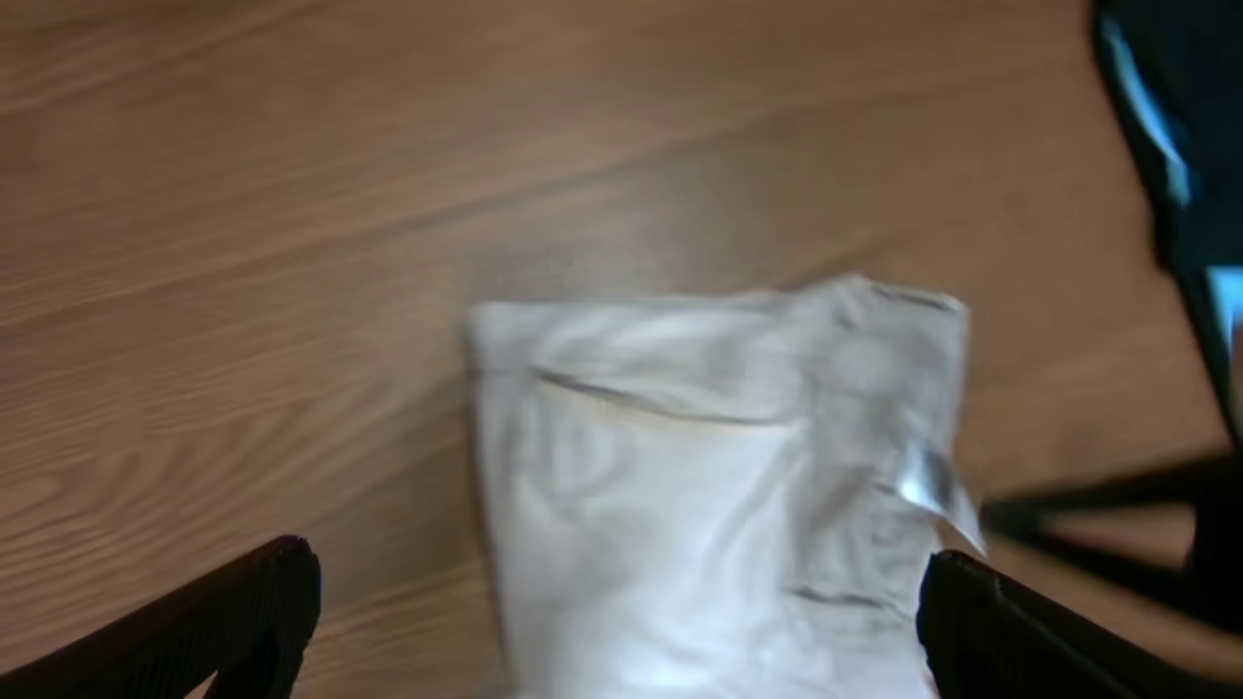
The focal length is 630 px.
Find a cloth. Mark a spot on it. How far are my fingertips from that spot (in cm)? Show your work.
Where the fingertips would meet: at (618, 574), depth ≈ 9.5 cm
Cloth: at (719, 430), depth ≈ 33.9 cm
Forward = object depth − fingertip depth = 33.9 − 9.5 = 24.4 cm
Right of the fingertips ≈ 5.2 cm
Down from the fingertips ≈ 0.9 cm
Distance = √(forward² + right² + down²) = √(24.4² + 5.2² + 0.9²) = 25.0 cm
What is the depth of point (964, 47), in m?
0.450
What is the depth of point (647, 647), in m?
0.318
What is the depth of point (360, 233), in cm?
38.3
